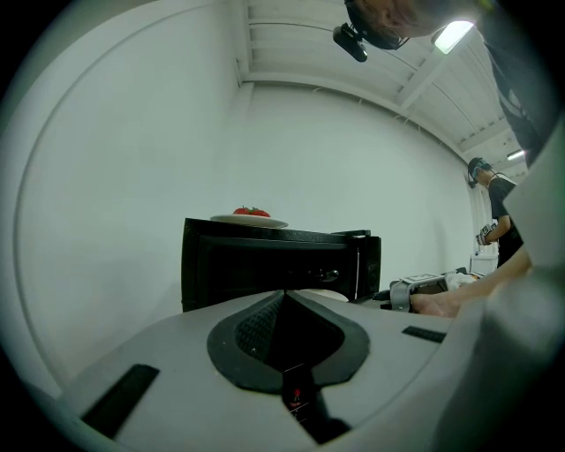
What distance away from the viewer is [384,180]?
1.074 meters

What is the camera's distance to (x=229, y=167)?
0.939 meters

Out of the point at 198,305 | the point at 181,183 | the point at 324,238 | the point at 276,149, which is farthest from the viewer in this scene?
the point at 276,149

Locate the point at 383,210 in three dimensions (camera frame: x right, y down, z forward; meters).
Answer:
(0.908, -0.132, 1.048)

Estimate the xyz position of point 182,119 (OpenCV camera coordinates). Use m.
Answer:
(-0.513, -0.535, 0.472)

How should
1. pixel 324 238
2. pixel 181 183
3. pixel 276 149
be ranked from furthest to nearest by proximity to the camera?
pixel 276 149 → pixel 181 183 → pixel 324 238

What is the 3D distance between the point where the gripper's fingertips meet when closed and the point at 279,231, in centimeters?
11.9

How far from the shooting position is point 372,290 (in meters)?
0.273

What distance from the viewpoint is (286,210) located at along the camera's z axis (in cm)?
98.5

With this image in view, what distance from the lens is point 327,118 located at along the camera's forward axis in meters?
1.087

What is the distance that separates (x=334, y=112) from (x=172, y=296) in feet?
6.396

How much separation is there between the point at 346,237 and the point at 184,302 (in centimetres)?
34.6

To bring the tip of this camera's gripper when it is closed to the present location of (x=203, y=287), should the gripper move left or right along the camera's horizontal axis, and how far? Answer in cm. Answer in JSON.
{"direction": "left", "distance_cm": 11.8}

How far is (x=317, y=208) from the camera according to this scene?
3.295 feet

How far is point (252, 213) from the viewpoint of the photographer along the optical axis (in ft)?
0.790

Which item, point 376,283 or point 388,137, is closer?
point 376,283

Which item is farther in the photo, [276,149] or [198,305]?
[276,149]

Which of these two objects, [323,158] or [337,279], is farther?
[323,158]

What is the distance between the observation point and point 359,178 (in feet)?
3.457

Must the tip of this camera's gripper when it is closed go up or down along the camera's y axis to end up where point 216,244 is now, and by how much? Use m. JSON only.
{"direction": "up", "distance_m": 0.026}

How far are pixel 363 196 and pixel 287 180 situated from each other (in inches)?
26.25

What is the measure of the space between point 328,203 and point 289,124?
816 millimetres

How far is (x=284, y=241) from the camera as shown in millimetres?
224

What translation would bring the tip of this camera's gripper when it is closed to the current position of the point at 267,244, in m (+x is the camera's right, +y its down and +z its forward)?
(-0.034, -0.022, 0.097)

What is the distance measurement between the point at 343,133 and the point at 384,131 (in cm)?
60.9

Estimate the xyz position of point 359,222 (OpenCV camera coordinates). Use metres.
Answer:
(0.630, -0.025, 1.021)

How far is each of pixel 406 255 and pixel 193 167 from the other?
1892 mm
